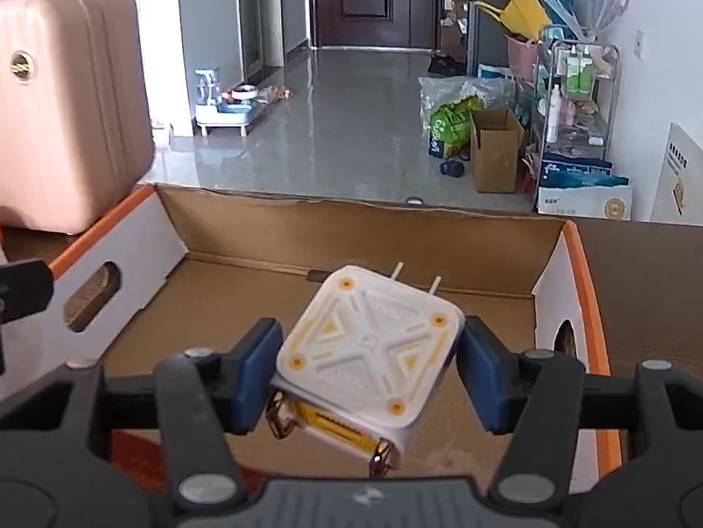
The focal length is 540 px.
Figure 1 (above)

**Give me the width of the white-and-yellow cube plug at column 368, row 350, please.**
~3.6 cm

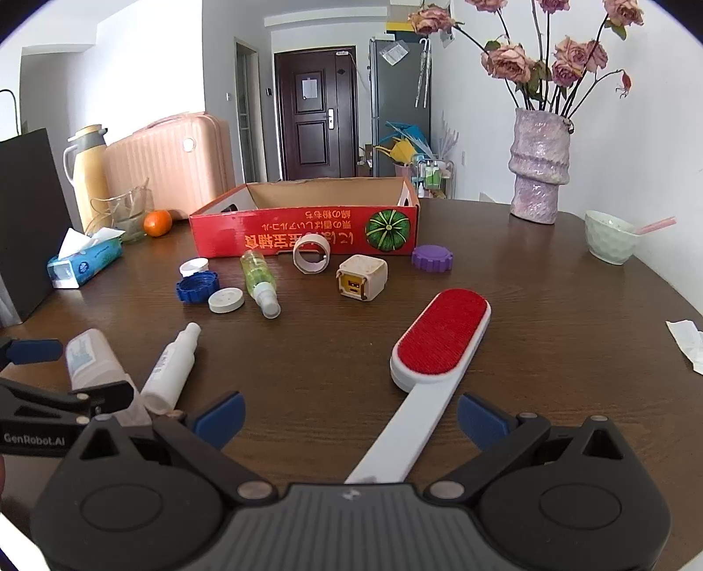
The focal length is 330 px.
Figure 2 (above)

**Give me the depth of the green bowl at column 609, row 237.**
~40.6 cm

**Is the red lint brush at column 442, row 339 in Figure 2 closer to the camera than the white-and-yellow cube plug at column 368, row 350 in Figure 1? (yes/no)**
no

